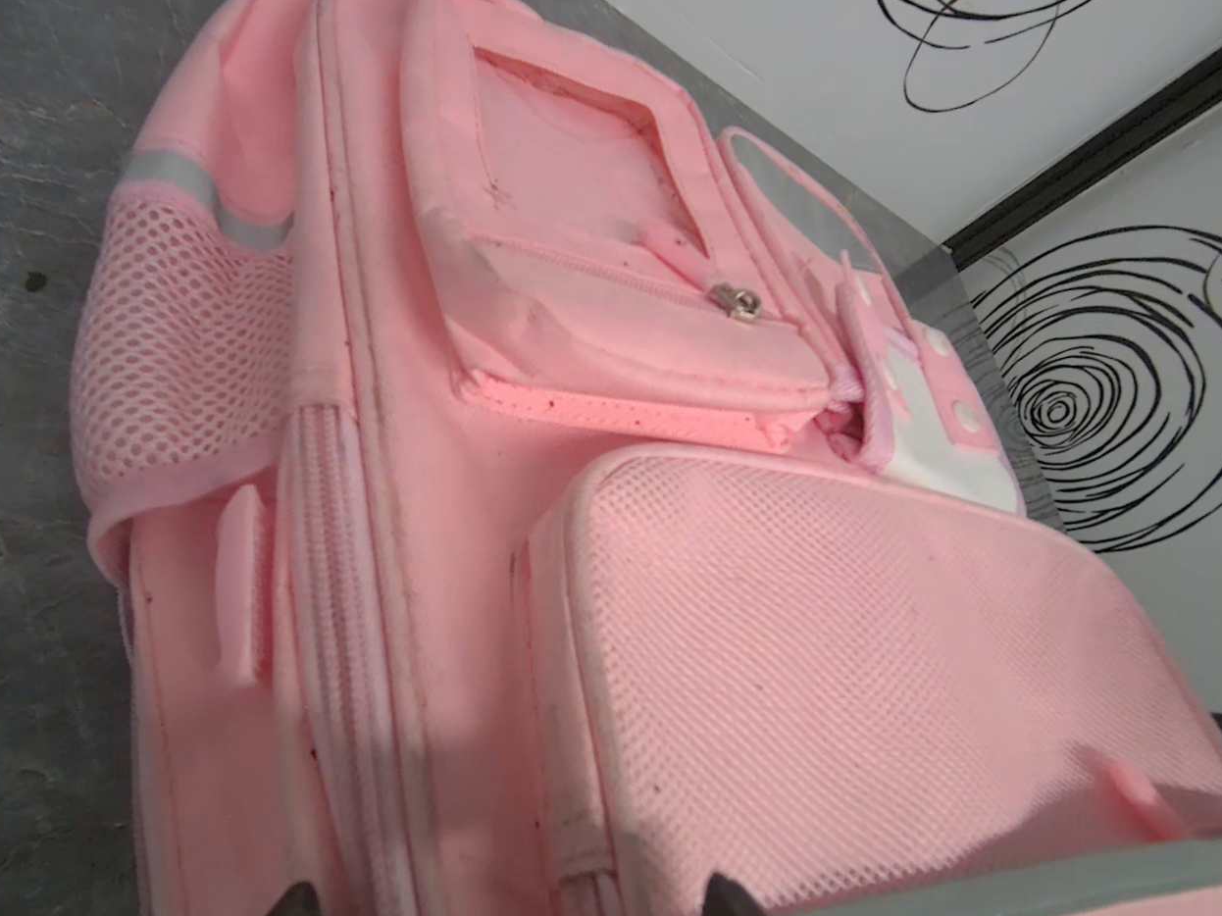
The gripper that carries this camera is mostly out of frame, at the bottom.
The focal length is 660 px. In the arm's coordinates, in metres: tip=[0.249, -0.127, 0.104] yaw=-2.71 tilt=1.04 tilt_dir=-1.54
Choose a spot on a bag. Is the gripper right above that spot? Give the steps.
Bag: at (598, 546)
Going straight down, the gripper lands at: (510, 914)
Error right in the image: about 0.013 m
Error up in the image: about 0.054 m
Image right, in the arm's axes = (cos(yaw), sin(yaw)) = (cos(-2.71), sin(-2.71)) = (-0.908, -0.418)
Image up, in the arm's axes = (-sin(yaw), cos(yaw)) = (0.418, -0.908)
Move = error right * image right + error up * image up = 0.013 * (-0.908, -0.418) + 0.054 * (0.418, -0.908) = (0.011, -0.054) m
New position = tip + move = (0.249, -0.127) + (0.011, -0.054) = (0.260, -0.181) m
Distance to move = sqrt(0.011^2 + (-0.054)^2) = 0.055 m
Lined up (within 0.02 m)? 0.055 >= 0.02, so no
